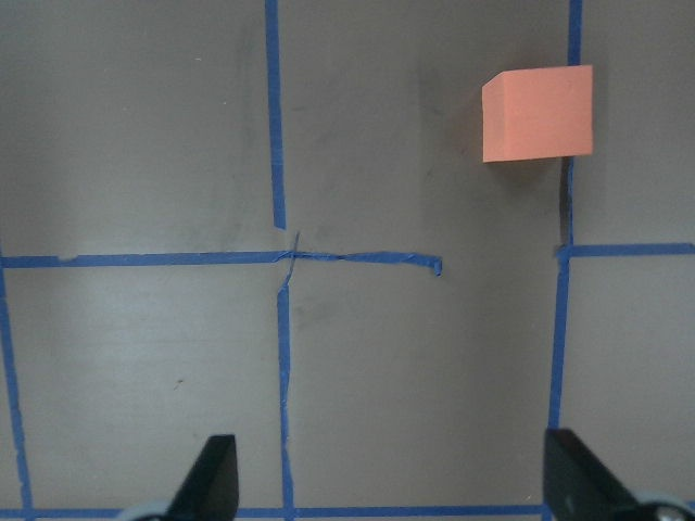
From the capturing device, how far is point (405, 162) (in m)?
0.411

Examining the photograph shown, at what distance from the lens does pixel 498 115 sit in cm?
35.9

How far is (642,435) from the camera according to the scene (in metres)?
0.449

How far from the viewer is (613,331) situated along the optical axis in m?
0.433

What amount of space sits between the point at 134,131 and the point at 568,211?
1.187 ft

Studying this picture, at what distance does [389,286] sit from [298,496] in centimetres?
21.4

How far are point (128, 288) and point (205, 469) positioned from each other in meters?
0.345

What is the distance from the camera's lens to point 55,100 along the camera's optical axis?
406 millimetres

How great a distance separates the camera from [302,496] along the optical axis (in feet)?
1.515

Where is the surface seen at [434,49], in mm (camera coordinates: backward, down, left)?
(-397, -168, -68)

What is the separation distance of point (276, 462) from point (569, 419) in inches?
10.44

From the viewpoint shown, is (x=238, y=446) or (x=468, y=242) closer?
(x=468, y=242)

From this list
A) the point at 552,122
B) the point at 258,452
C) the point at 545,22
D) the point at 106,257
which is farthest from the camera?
the point at 258,452

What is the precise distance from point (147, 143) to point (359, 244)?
19.3 cm

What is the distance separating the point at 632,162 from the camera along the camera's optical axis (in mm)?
410

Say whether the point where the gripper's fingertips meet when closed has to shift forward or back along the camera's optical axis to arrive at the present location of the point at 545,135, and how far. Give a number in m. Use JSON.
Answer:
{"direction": "forward", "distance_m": 0.188}

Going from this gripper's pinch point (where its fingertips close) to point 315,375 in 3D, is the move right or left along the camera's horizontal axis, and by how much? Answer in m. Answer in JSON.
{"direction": "left", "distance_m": 0.042}

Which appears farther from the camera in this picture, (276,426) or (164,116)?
(276,426)

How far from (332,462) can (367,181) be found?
0.830 ft

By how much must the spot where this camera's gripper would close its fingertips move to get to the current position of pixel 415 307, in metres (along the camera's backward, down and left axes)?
(-0.271, -0.019, -0.045)

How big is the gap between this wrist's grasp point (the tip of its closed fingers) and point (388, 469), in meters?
0.324

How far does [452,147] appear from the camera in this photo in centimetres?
40.9

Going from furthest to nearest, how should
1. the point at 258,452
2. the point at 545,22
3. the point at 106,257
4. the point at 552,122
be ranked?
the point at 258,452 > the point at 106,257 > the point at 545,22 > the point at 552,122

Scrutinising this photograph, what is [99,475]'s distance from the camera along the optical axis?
1.511 feet

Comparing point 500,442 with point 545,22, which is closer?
point 545,22

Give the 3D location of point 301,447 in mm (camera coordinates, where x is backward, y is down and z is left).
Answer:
(-454, 167, 43)

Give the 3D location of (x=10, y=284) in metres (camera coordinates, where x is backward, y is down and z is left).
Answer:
(-0.432, 0.019, 0.291)
